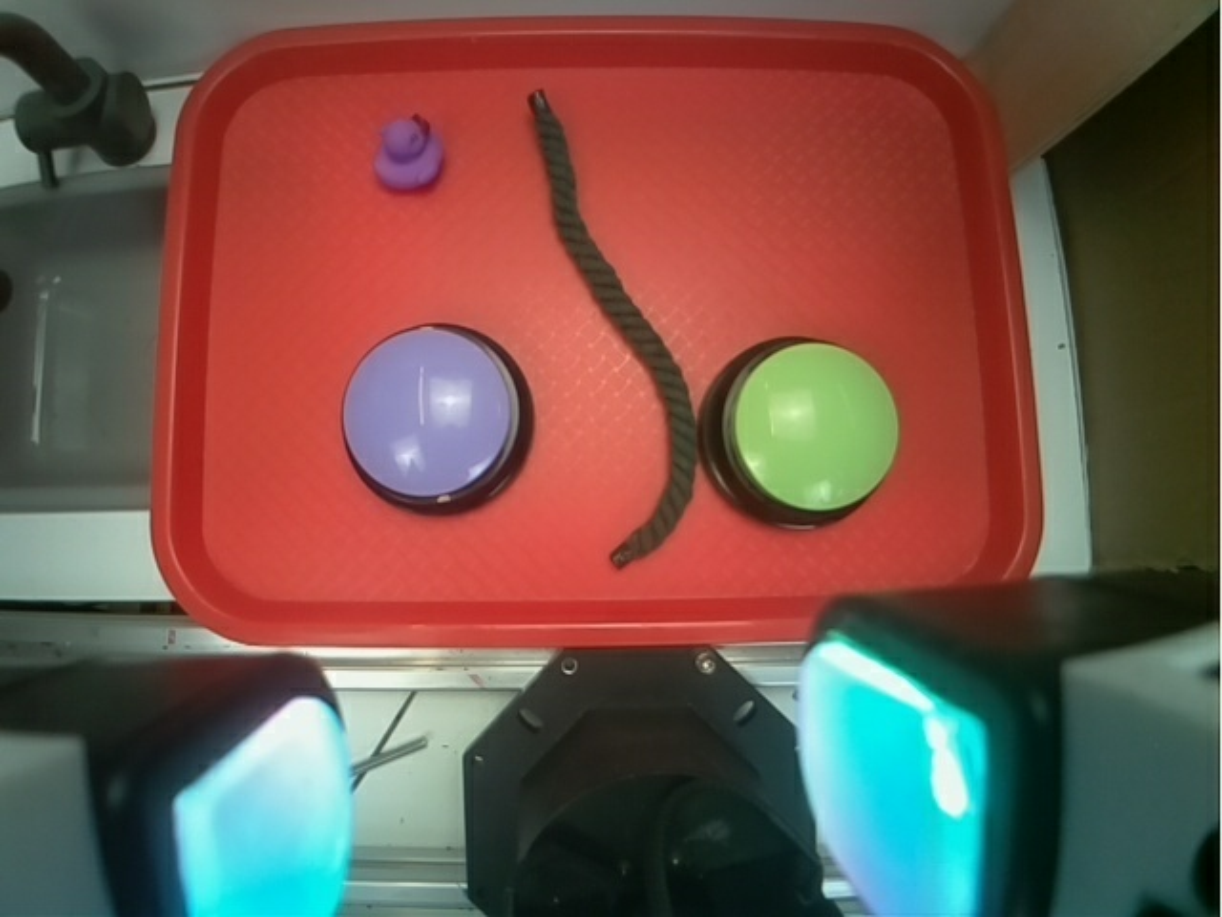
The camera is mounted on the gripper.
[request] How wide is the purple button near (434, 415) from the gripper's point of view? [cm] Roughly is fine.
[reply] around 8 cm
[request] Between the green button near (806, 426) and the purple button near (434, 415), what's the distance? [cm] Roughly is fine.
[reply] around 17 cm
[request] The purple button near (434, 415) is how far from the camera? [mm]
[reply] around 281 mm
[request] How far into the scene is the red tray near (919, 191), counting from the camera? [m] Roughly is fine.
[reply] around 0.32 m
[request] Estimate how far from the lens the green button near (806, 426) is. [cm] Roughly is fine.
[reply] around 28 cm
